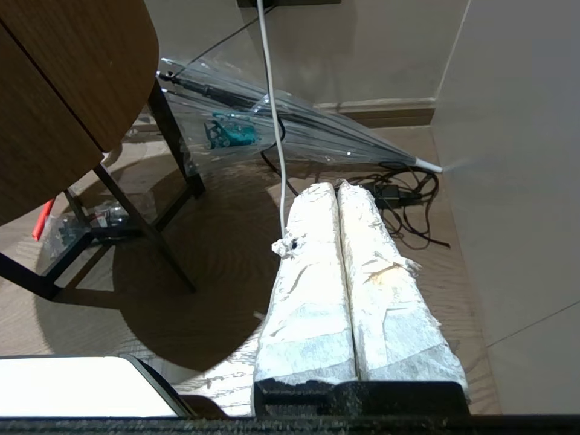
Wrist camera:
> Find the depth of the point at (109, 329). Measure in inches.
28.9 inches.
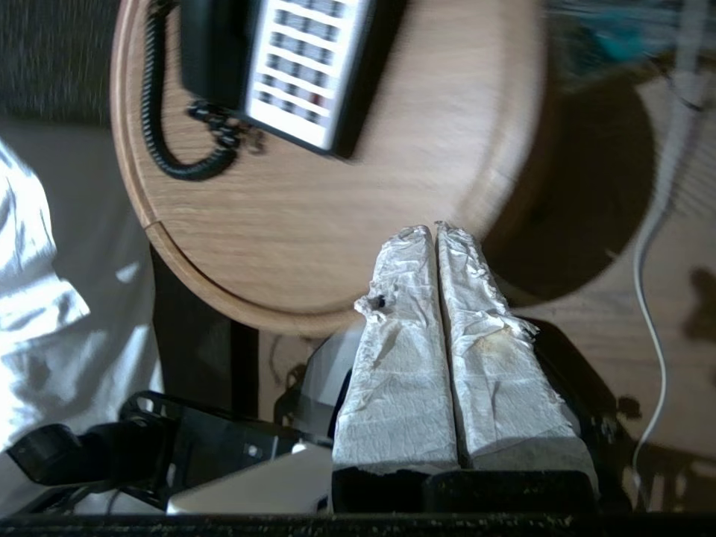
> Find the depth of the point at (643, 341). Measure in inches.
31.7 inches.
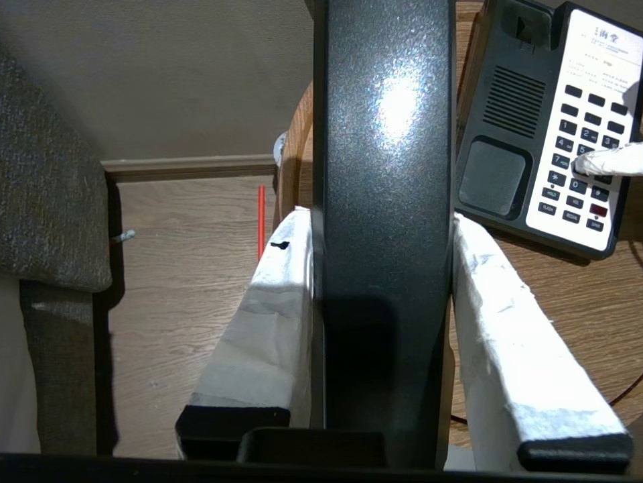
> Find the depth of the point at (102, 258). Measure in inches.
29.2 inches.
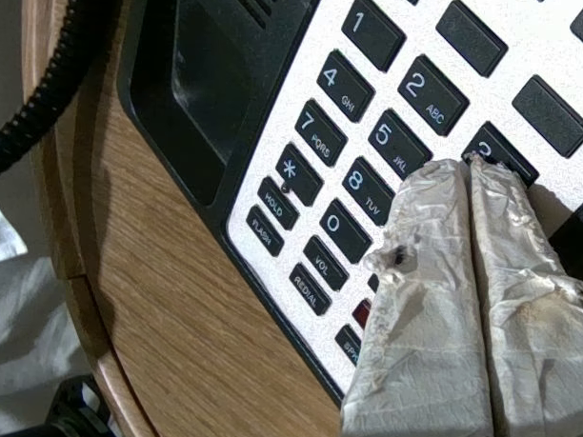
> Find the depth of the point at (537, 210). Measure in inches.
4.1 inches.
